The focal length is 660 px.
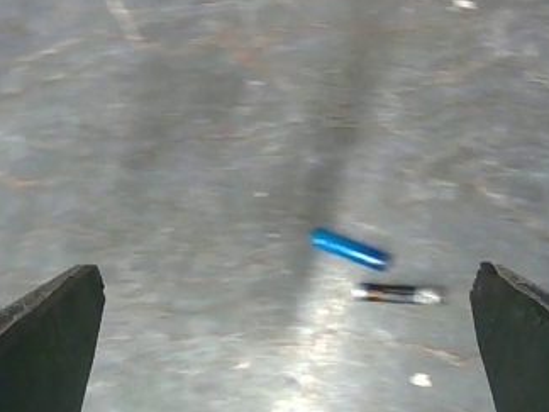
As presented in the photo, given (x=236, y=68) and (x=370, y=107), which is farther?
(x=236, y=68)

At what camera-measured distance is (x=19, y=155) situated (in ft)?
1.53

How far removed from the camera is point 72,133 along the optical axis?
1.478ft

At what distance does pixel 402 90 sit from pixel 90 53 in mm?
221

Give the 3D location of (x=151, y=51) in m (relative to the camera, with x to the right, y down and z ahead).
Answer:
(-0.081, -0.102, 0.437)

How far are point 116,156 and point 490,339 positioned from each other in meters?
0.34

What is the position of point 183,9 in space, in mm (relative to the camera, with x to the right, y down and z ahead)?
(-59, -128, 432)

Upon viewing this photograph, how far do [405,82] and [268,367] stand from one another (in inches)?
6.89

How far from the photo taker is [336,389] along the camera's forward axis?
1.151 ft

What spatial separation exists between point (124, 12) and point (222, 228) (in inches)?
6.76

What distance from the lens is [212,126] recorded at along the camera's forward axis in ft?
1.34

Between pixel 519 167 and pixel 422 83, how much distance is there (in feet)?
0.23

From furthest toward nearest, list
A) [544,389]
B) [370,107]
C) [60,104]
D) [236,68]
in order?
1. [60,104]
2. [236,68]
3. [370,107]
4. [544,389]

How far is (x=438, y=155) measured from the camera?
1.152 feet

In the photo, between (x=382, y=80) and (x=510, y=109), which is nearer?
(x=510, y=109)

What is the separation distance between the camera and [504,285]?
128 millimetres

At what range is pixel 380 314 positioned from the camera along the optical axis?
348mm

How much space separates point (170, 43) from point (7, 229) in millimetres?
170

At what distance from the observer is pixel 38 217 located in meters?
0.45

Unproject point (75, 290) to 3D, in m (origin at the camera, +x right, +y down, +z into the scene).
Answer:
(-0.040, 0.017, 0.134)

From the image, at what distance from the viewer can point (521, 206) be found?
1.084 ft

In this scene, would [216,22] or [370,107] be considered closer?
[370,107]

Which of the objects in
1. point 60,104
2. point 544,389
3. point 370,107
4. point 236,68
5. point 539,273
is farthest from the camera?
point 60,104
